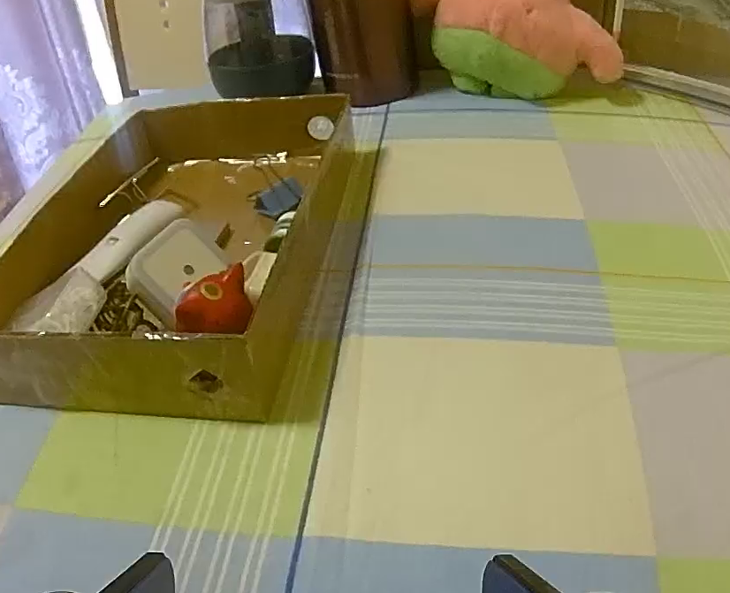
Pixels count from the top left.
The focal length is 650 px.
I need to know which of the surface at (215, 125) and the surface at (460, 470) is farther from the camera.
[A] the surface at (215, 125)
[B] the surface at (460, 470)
A
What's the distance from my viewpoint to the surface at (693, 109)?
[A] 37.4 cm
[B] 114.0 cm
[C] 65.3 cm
C
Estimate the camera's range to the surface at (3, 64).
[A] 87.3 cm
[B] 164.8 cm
B
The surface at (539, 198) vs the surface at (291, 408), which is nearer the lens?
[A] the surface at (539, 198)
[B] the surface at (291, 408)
B
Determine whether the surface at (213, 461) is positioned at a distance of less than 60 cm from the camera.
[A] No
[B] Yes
B
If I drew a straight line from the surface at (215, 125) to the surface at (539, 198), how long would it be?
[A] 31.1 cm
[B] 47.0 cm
A
